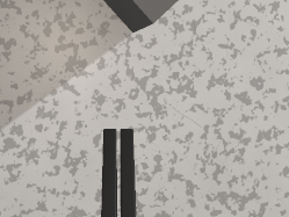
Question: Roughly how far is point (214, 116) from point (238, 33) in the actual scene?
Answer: 5.3 centimeters

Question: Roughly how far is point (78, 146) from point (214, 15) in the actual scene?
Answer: 11.3 centimeters

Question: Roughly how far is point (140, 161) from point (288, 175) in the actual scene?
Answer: 9.5 centimeters

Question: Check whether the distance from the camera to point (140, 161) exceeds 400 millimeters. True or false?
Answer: False

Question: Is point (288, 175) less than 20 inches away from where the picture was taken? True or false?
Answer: True

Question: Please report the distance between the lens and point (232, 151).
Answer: 27.0 centimeters

